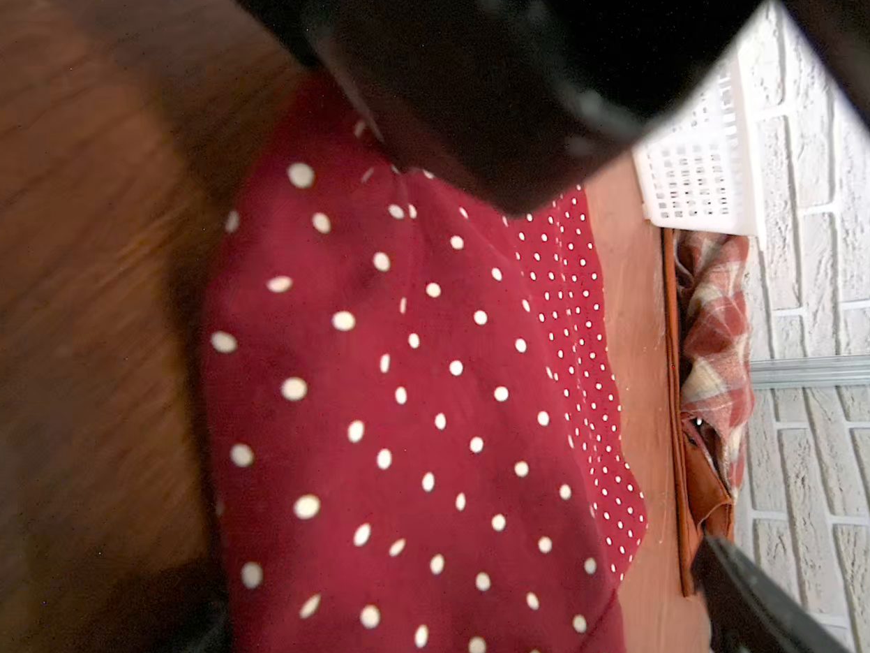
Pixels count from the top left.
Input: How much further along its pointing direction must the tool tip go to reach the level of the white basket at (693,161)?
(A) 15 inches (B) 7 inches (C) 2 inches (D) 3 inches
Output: A
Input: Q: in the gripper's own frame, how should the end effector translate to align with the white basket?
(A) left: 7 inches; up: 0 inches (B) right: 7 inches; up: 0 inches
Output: B
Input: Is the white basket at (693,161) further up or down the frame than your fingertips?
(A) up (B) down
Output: A
